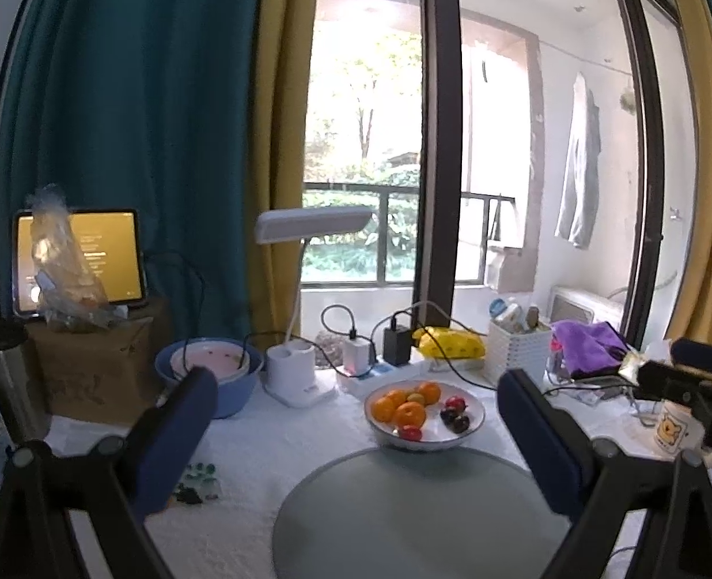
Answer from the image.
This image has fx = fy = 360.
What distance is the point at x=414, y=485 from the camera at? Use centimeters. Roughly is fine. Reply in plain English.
The z-distance from the camera to the point at x=414, y=485 is 37 centimeters.
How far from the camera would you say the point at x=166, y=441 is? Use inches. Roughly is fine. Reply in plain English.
Along the camera's viewing axis, the point at x=166, y=441 is 3 inches out.
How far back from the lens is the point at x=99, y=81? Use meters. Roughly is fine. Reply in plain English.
Measured from the camera, the point at x=99, y=81 is 0.41 meters away.
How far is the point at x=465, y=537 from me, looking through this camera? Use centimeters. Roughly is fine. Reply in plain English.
The camera is separated from the point at x=465, y=537 by 28 centimeters.
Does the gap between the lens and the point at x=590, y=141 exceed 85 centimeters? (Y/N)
Y
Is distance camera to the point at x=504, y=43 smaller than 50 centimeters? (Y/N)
N
